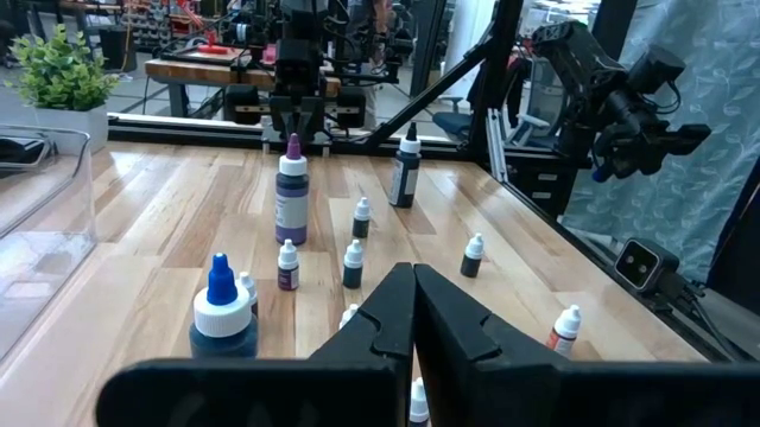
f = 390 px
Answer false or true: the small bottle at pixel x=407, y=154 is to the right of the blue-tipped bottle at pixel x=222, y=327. true
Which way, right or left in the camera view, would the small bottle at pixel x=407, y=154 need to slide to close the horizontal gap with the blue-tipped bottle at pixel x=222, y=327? left
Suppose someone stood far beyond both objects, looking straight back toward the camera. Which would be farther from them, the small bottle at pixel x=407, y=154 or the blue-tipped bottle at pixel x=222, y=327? the blue-tipped bottle
